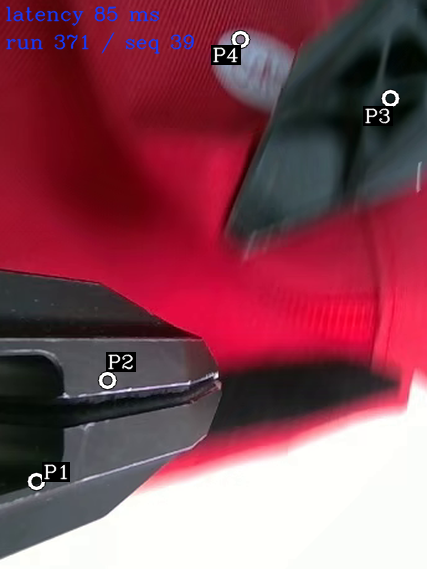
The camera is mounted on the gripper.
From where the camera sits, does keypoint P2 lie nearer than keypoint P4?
yes

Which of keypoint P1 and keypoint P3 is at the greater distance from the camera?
keypoint P3

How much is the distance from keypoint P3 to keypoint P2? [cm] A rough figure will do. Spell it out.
seven centimetres

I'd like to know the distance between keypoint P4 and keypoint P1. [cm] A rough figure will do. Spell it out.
twelve centimetres

